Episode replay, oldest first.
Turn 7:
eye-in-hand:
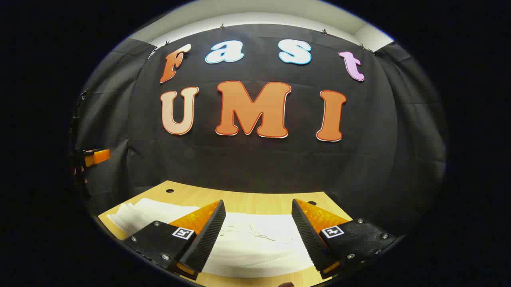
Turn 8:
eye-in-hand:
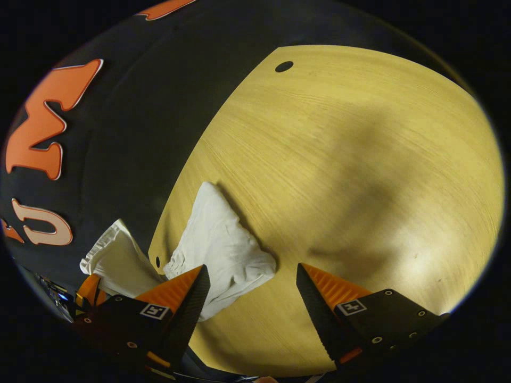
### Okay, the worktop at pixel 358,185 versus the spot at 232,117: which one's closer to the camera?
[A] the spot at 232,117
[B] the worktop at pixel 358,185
B

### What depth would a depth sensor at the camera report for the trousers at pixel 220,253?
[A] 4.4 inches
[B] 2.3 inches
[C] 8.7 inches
C

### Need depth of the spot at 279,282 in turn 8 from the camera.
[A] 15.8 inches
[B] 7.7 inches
B

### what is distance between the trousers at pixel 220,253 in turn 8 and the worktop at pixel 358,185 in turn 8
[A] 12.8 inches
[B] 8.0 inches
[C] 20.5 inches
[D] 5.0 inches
B

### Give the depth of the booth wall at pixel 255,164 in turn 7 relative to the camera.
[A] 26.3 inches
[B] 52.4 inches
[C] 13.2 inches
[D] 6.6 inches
A

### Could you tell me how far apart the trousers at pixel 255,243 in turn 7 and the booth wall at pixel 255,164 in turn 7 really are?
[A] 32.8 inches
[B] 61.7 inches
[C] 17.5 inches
C

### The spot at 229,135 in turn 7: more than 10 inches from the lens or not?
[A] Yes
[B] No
A

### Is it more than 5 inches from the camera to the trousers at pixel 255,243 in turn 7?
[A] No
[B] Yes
B

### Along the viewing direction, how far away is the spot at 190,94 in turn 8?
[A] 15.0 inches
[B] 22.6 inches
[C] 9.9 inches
A

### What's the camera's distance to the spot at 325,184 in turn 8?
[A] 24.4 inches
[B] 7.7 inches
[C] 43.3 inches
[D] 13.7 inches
B

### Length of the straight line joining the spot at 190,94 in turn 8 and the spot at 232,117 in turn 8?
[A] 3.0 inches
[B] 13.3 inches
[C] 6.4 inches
C

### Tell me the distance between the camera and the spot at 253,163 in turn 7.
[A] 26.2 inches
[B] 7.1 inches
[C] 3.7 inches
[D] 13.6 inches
A

